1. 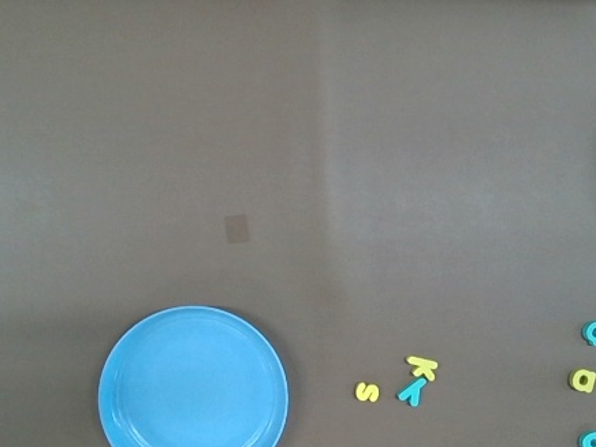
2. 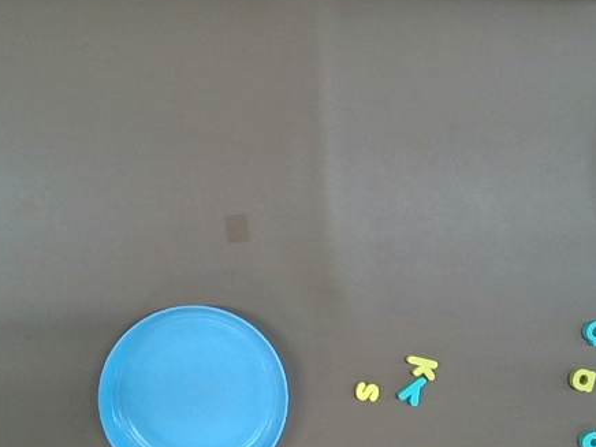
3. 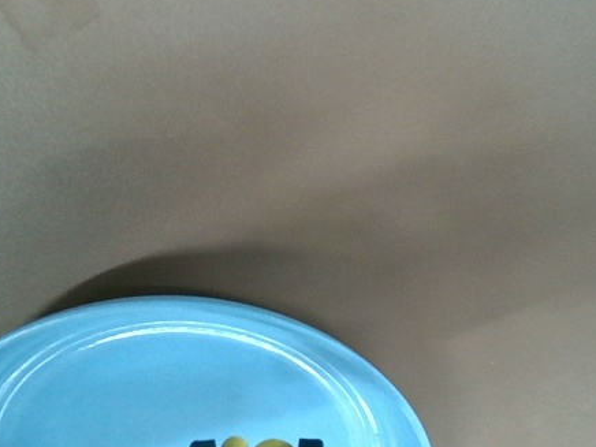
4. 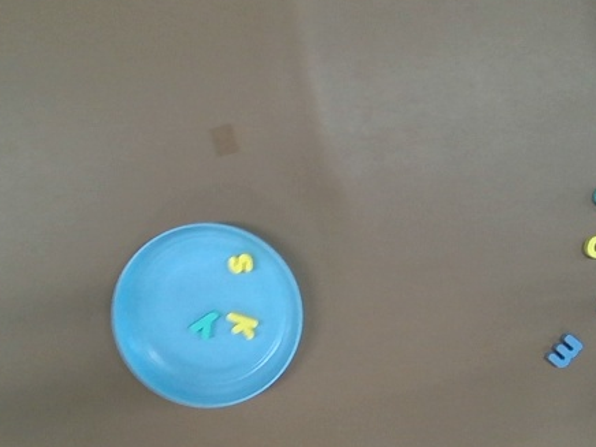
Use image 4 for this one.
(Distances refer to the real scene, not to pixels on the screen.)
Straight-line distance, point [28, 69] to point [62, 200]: 5.3in.
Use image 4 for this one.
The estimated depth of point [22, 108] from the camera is 21.6in.
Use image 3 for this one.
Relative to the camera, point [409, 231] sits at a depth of 7.1in.
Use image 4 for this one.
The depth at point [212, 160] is 22.1in.
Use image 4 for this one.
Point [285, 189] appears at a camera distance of 22.3in.
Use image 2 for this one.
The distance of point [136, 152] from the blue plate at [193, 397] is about 10.6in.
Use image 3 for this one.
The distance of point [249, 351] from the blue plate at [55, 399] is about 2.9in.
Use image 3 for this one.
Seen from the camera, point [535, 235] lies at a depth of 7.3in.
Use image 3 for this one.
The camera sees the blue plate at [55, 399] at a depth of 7.4in.
